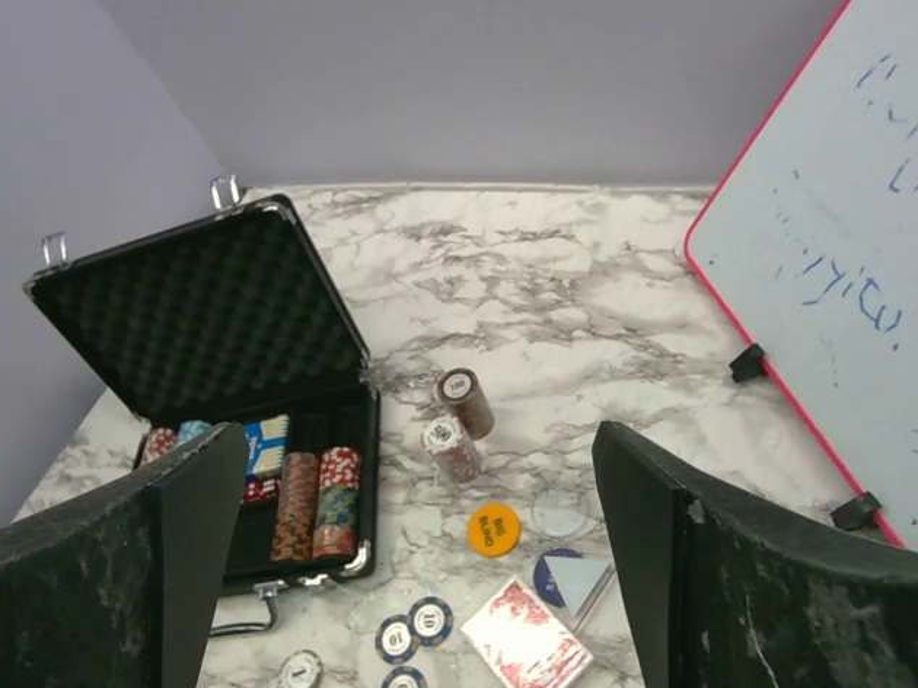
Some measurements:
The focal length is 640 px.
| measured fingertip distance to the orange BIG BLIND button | 44.3 cm |
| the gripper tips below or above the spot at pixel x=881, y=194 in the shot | below |
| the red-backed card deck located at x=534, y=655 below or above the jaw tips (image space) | below |
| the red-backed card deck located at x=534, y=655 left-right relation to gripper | right |
